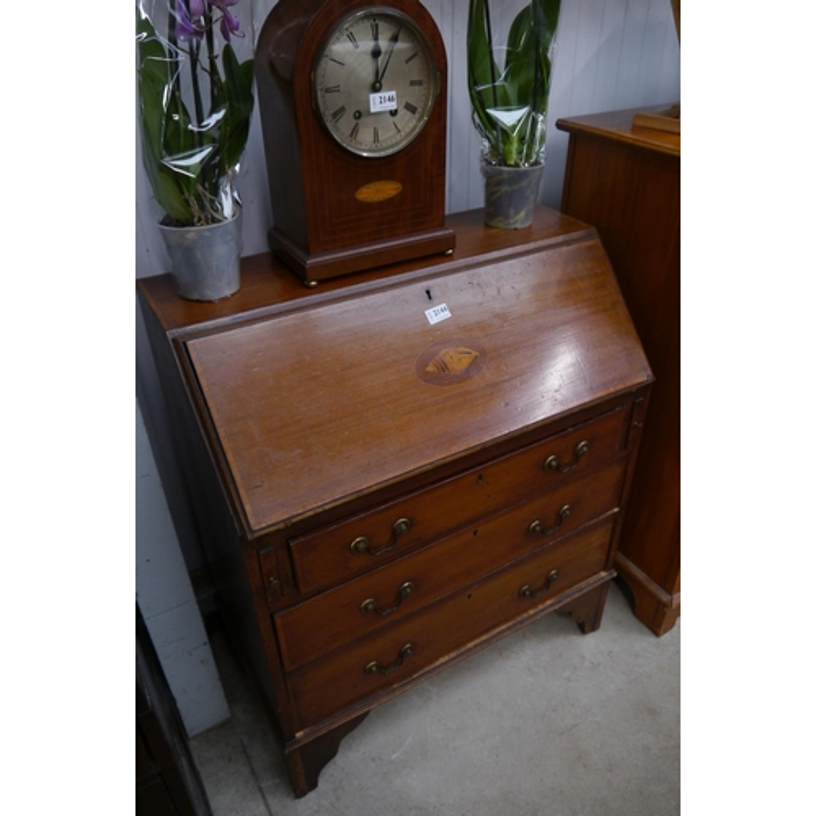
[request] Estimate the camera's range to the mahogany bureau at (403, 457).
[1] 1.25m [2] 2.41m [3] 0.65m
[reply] 1
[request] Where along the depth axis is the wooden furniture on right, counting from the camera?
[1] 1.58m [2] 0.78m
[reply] 1
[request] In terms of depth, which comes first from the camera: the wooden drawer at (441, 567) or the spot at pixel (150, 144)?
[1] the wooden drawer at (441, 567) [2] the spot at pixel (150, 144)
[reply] 2
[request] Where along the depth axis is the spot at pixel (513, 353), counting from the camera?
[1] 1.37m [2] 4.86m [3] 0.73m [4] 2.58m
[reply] 1
